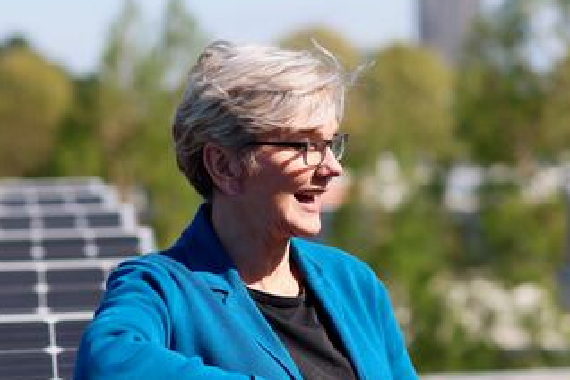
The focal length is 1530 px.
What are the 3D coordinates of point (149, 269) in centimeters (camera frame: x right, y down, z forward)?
(-35, 21, 396)

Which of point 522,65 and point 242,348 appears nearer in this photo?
point 242,348

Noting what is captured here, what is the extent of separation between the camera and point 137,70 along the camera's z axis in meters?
55.4

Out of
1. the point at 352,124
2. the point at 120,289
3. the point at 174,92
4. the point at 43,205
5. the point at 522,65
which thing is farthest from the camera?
the point at 352,124

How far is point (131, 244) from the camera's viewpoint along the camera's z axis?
35.1ft

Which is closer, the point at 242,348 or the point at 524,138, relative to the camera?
the point at 242,348

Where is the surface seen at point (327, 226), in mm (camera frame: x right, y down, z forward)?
(1121, 982, 40896)

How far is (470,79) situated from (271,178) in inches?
1639

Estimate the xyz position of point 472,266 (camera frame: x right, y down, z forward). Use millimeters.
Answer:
(5441, 2221, 44848)

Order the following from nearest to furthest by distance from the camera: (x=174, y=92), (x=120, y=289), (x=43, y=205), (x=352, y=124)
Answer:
(x=120, y=289)
(x=43, y=205)
(x=174, y=92)
(x=352, y=124)

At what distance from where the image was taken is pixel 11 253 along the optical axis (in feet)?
38.0

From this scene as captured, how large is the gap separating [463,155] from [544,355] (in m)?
15.1

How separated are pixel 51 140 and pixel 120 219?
6272 centimetres

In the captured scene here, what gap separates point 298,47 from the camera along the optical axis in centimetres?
416

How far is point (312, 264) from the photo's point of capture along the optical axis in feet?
13.8

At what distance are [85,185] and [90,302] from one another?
666 inches

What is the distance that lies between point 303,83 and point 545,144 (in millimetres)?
39496

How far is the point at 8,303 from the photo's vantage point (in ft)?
28.1

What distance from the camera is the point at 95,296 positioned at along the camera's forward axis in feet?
27.9

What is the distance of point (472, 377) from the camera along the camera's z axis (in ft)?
62.7

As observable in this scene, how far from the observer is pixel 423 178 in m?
42.8

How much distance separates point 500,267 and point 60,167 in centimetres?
1635
